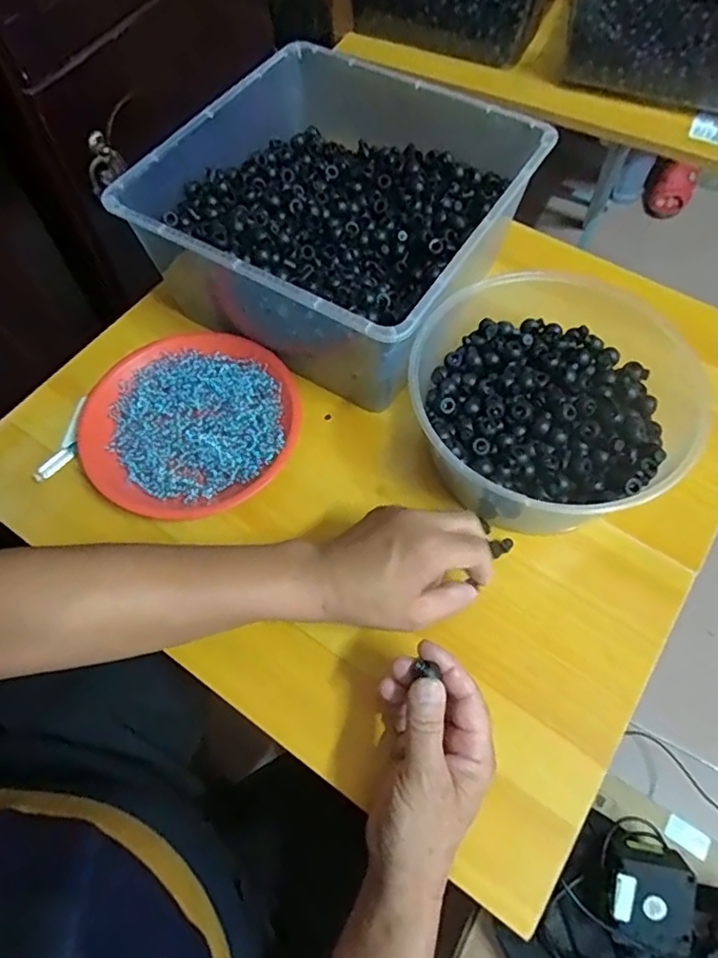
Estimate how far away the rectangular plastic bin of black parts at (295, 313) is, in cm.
56.8
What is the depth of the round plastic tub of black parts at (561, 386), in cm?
50.2
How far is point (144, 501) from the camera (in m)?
0.532
